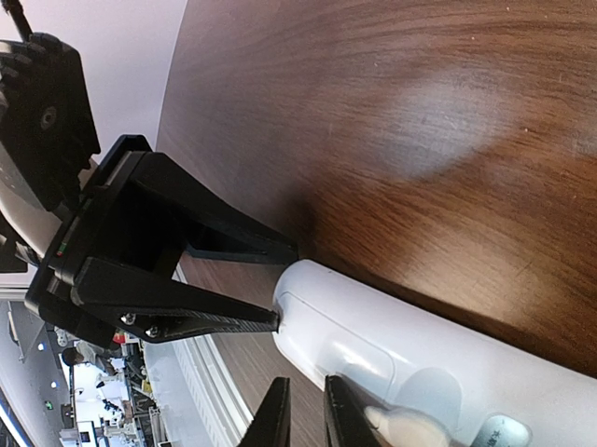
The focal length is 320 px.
> At what distance from the camera does pixel (529, 210) appear?
Maybe 66mm.
> At what distance from the camera does pixel (333, 95) appear?
Maybe 131mm.
> At what distance from the camera does pixel (232, 389) appear?
Maybe 222mm.
> At what distance from the camera does pixel (115, 371) appear?
Maybe 2675mm.
